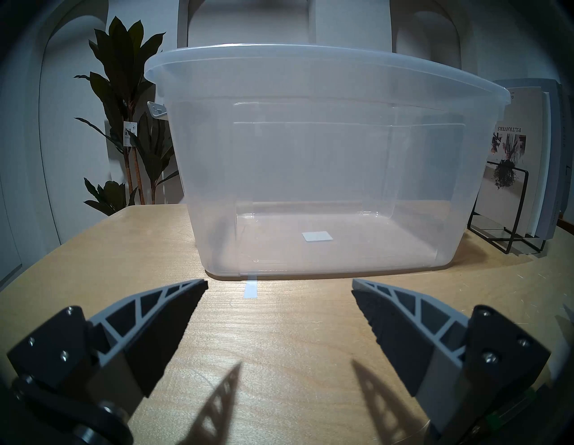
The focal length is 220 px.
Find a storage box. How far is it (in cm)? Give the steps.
Location: (323, 160)
Endpoints: (326, 47), (331, 272)
Size in the image = sqrt((331 - 326)**2 + (272 - 47)**2) = 225 px
True size ~ 22.4 cm
Depth = focal length * true size / size in the image = 220 * 22.4 / 225 = 21.9 cm
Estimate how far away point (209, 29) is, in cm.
119.4
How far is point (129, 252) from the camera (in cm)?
31.0
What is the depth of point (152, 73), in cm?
15.7
